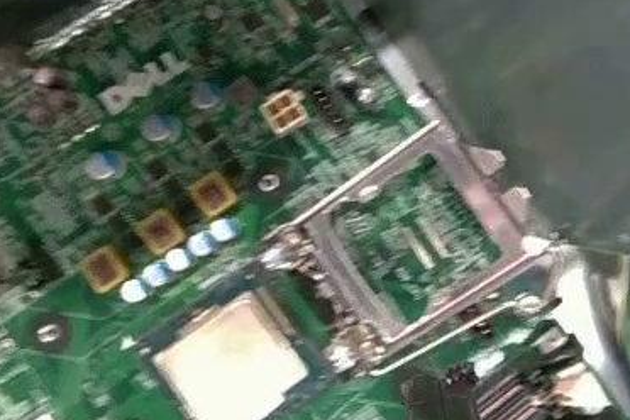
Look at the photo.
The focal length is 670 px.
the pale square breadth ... 3.4 centimetres.
